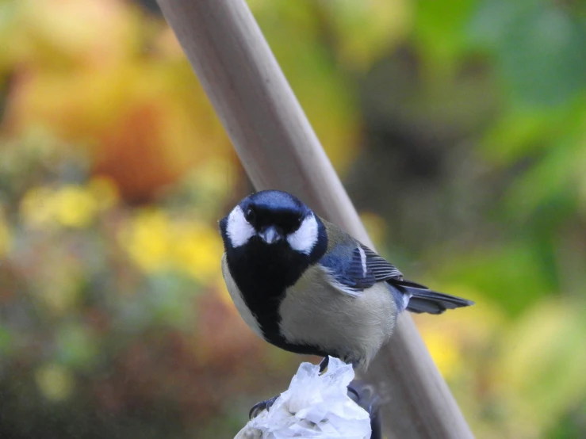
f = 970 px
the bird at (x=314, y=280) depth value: 0.312 metres
